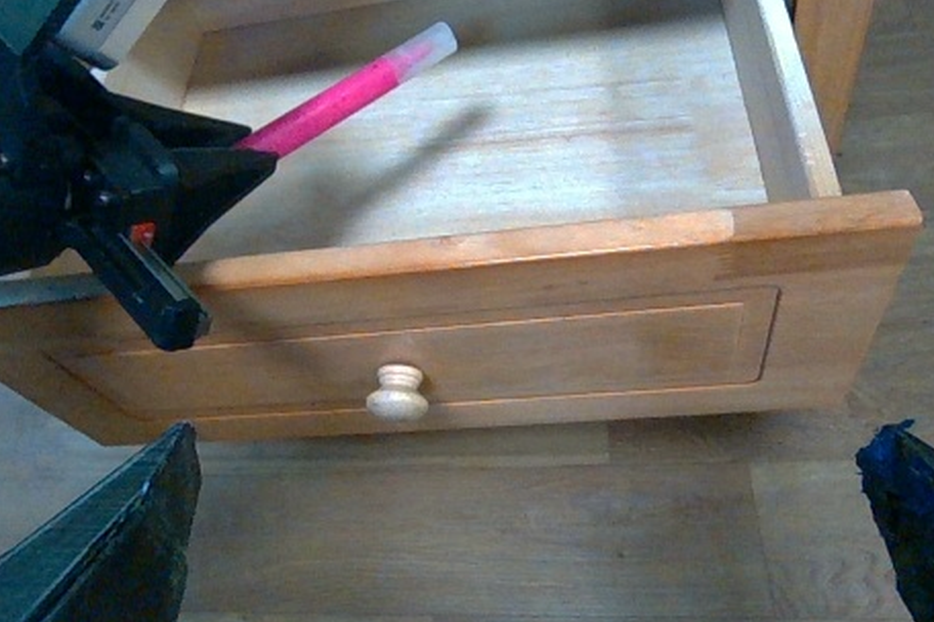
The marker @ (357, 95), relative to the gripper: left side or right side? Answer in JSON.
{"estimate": "left"}
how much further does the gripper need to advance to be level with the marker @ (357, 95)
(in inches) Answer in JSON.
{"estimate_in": 11}
